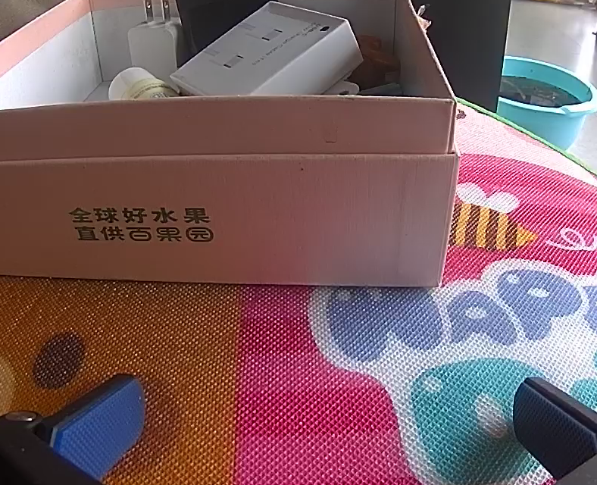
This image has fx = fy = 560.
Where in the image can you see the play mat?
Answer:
column 320, row 344
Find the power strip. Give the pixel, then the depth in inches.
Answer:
The camera can't see the power strip from here.
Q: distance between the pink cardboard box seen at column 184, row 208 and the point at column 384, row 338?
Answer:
About 2.9 inches, straight-line.
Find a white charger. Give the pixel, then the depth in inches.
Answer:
column 271, row 54, 9.3 inches
